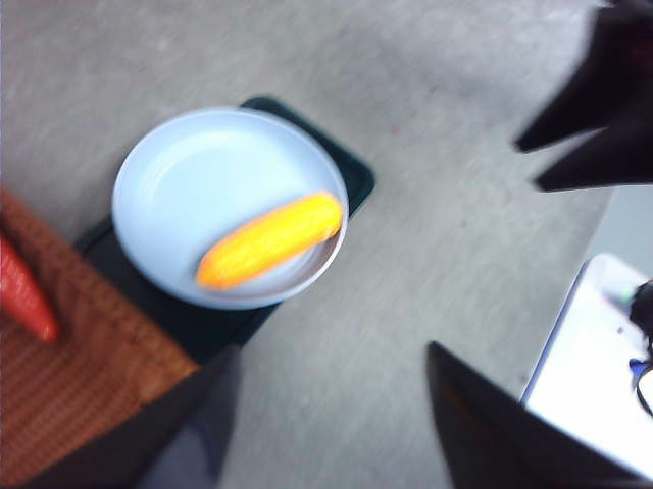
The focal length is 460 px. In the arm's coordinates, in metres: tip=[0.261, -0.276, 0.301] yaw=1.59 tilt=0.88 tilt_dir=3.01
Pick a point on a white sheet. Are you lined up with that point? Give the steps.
White sheet: pixel (592, 378)
Going straight down, the gripper lands at: (277, 454)
Gap right in the picture ≈ 0.298 m
Gap up in the picture ≈ 0.069 m
Picture right, in the arm's axes = (cos(yaw), sin(yaw)) = (cos(1.59), sin(1.59)) = (-0.019, 1.000)
Picture up, in the arm's axes = (-sin(yaw), cos(yaw)) = (-1.000, -0.019)
Move = gap right × picture right + gap up × picture up = 0.298 × (-0.019, 1.000) + 0.069 × (-1.000, -0.019) = (-0.075, 0.297) m
Target = tip + move = (0.261, -0.276) + (-0.075, 0.297) = (0.186, 0.021) m
Length of the move = √((-0.075)² + 0.297²) = 0.306 m
Lined up (within 0.02 m)? 0.306 ≥ 0.02, so no
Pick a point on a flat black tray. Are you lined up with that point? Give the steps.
Flat black tray: pixel (352, 173)
Going straight down, the gripper lands at: (277, 454)
Gap right in the picture ≈ 0.064 m
Gap up in the picture ≈ 0.272 m
Picture right, in the arm's axes = (cos(yaw), sin(yaw)) = (cos(1.59), sin(1.59)) = (-0.019, 1.000)
Picture up, in the arm's axes = (-sin(yaw), cos(yaw)) = (-1.000, -0.019)
Move = gap right × picture right + gap up × picture up = 0.064 × (-0.019, 1.000) + 0.272 × (-1.000, -0.019) = (-0.273, 0.059) m
Target = tip + move = (0.261, -0.276) + (-0.273, 0.059) = (-0.012, -0.217) m
Length of the move = √((-0.273)² + 0.059²) = 0.279 m
Lined up (within 0.02 m)? 0.279 ≥ 0.02, so no
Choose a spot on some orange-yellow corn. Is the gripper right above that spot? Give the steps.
Orange-yellow corn: pixel (270, 239)
Going straight down, the gripper lands at: (277, 454)
Gap right in the picture ≈ -0.017 m
Gap up in the picture ≈ 0.165 m
Picture right, in the arm's axes = (cos(yaw), sin(yaw)) = (cos(1.59), sin(1.59)) = (-0.019, 1.000)
Picture up, in the arm's axes = (-sin(yaw), cos(yaw)) = (-1.000, -0.019)
Move = gap right × picture right + gap up × picture up = -0.017 × (-0.019, 1.000) + 0.165 × (-1.000, -0.019) = (-0.165, -0.020) m
Target = tip + move = (0.261, -0.276) + (-0.165, -0.020) = (0.096, -0.296) m
Length of the move = √((-0.165)² + (-0.020)²) = 0.166 m
Lined up (within 0.02 m)? 0.166 ≥ 0.02, so no
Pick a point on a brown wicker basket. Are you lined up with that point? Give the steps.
Brown wicker basket: pixel (61, 398)
Going straight down, the gripper lands at: (277, 454)
Gap right in the picture ≈ -0.159 m
Gap up in the picture ≈ 0.035 m
Picture right, in the arm's axes = (cos(yaw), sin(yaw)) = (cos(1.59), sin(1.59)) = (-0.019, 1.000)
Picture up, in the arm's axes = (-sin(yaw), cos(yaw)) = (-1.000, -0.019)
Move = gap right × picture right + gap up × picture up = -0.159 × (-0.019, 1.000) + 0.035 × (-1.000, -0.019) = (-0.032, -0.160) m
Target = tip + move = (0.261, -0.276) + (-0.032, -0.160) = (0.229, -0.436) m
Length of the move = √((-0.032)² + (-0.160)²) = 0.163 m
Lined up (within 0.02 m)? 0.163 ≥ 0.02, so no
